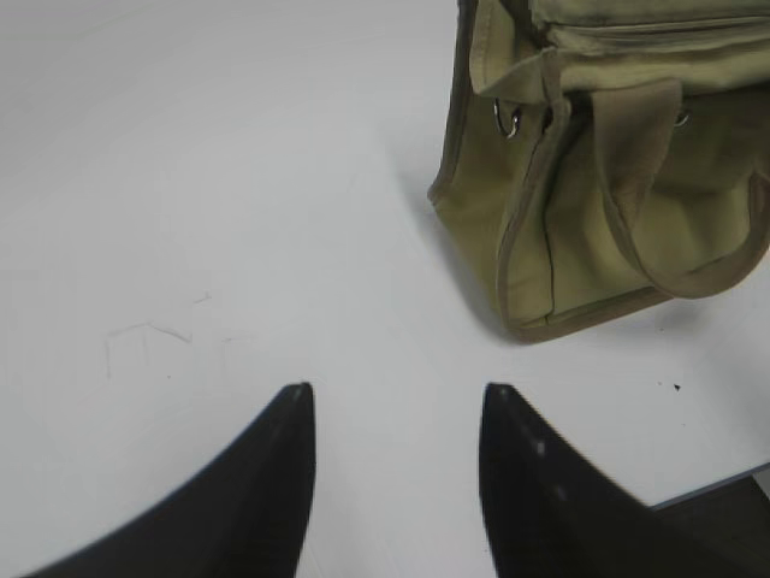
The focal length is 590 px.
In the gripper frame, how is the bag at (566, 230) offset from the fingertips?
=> Move 11.2 cm right, 3.7 cm down and 26.6 cm forward.
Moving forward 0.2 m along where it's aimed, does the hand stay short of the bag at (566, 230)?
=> yes
